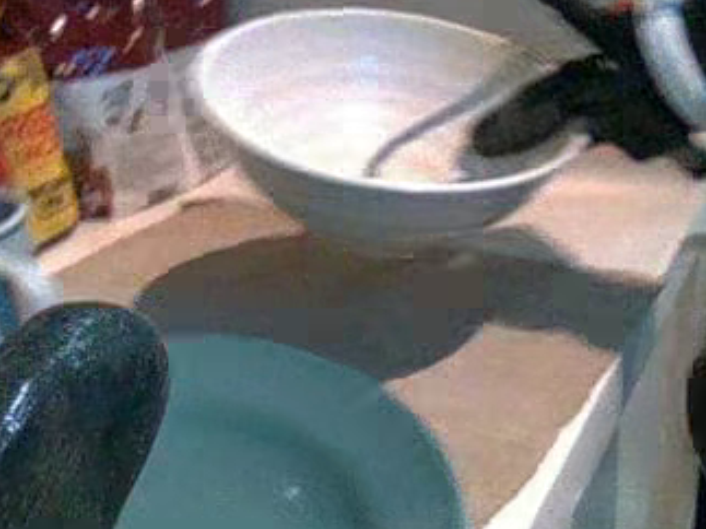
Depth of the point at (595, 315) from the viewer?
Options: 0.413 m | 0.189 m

0.413 m

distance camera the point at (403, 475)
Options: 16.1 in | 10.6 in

10.6 in

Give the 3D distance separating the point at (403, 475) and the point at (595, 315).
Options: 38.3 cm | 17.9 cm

17.9 cm

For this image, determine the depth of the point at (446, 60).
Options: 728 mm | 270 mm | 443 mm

443 mm

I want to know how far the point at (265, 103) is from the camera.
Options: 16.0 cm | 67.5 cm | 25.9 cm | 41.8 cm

41.8 cm

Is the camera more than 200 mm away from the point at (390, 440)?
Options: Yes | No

Yes

